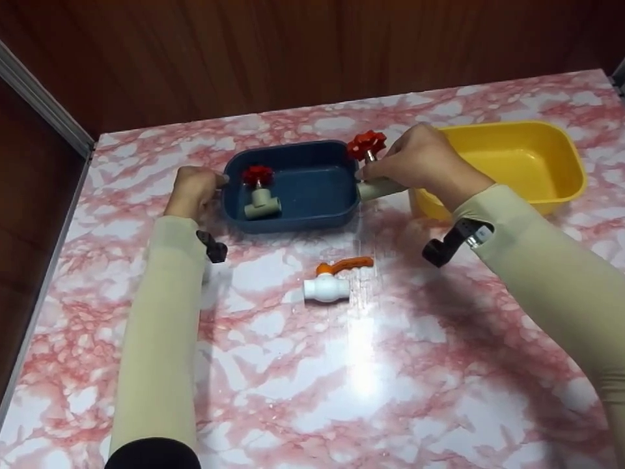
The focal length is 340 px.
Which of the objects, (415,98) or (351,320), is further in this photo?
(415,98)

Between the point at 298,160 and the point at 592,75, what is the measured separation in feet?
1.985

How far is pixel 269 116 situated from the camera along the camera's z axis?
2.530ft

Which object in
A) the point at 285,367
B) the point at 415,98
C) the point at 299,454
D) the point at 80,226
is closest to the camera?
the point at 299,454

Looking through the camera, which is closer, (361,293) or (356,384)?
(356,384)

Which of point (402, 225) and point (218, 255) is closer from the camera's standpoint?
point (218, 255)

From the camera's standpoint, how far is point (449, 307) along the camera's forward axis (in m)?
0.541

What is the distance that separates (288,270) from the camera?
59.3 centimetres

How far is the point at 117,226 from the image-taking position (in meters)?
0.672

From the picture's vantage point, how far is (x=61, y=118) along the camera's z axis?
0.731m

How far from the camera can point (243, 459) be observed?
1.536 feet

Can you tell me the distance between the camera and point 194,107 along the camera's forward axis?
75.7 centimetres

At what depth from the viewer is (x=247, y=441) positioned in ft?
1.572

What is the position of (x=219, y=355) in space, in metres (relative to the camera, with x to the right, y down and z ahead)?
(-0.150, 0.192, 0.535)

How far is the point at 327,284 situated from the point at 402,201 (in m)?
0.221

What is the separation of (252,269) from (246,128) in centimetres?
34.1

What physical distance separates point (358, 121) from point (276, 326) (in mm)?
456

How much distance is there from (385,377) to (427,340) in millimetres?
83

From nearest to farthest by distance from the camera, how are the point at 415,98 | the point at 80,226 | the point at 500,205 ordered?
the point at 500,205 → the point at 80,226 → the point at 415,98

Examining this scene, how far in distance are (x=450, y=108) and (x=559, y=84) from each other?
0.692 ft

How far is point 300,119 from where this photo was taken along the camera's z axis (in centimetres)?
75.8

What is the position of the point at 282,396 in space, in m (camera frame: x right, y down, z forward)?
(-0.044, 0.237, 0.501)

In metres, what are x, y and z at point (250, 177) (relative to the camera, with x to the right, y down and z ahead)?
(-0.117, -0.107, 0.641)
